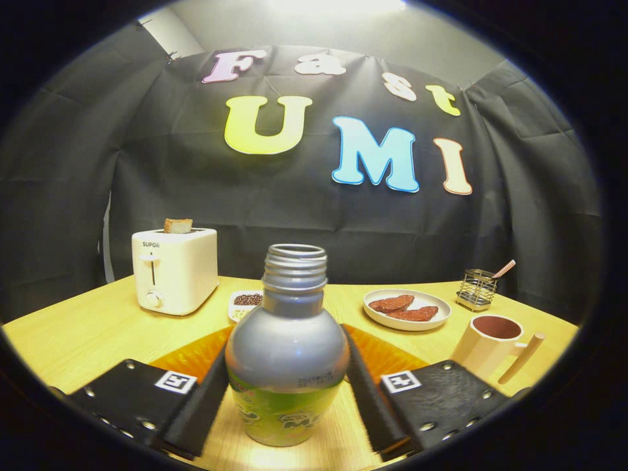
**Question:** I need to know if the bottle located at (286, 347) is closer than 10 cm to the camera. (Y/N)
**Answer:** Y

**Question:** I'd like to know the distance between the spot at pixel (349, 99) and the spot at pixel (425, 276). Tell me briefly.
**Answer:** Just about 82.5 cm.

**Question:** How far does the camera sit from the orange coaster located at (193, 356)? Tell me briefly.
**Answer:** That's 8.7 cm.

**Question:** Please estimate how far the spot at pixel (275, 107) lies from the bottle located at (286, 347). Tell me briefly.
**Answer:** Roughly 80.4 cm.

**Question:** Is it more than 20 cm from the camera to the spot at pixel (307, 288)? (Y/N)
**Answer:** N

**Question:** Looking at this photo, what's the depth of the spot at pixel (311, 218)? Tell me briefly.
**Answer:** 64.7 cm or so.

**Question:** Would the spot at pixel (275, 107) be more than 100 cm from the camera in this shot? (Y/N)
**Answer:** N

